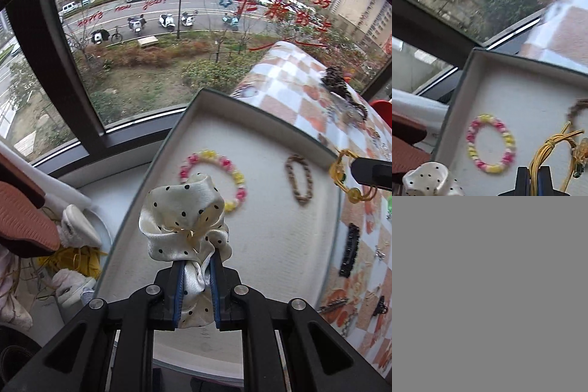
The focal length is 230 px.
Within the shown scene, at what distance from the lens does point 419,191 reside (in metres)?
0.20

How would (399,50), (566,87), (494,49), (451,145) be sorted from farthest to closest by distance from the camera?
(399,50), (494,49), (451,145), (566,87)

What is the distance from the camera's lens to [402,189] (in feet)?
1.84

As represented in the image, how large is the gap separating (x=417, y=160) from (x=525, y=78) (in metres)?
0.40

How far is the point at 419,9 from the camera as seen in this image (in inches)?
23.66

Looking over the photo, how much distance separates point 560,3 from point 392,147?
18.00 inches

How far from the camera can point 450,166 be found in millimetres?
306

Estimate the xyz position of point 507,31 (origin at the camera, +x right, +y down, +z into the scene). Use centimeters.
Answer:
(5.9, -24.2, 82.1)

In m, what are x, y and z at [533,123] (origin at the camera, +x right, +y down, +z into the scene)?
(0.048, 0.027, 0.246)

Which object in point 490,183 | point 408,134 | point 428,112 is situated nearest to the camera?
point 490,183

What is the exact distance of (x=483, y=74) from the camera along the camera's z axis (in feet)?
1.00

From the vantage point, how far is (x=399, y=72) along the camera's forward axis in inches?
137.68

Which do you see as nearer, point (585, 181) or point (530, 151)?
point (585, 181)

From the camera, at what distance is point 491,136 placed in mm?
275

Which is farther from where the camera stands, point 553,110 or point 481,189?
point 481,189

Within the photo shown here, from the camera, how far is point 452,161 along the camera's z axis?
1.004 feet

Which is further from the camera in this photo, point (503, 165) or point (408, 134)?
point (408, 134)

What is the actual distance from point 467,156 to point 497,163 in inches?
1.92

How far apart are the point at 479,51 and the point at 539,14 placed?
572 mm

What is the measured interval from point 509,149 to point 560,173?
0.206ft

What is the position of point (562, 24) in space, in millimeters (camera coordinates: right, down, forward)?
(85, -91, 259)

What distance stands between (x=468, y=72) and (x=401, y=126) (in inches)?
15.79

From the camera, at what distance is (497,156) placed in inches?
10.35
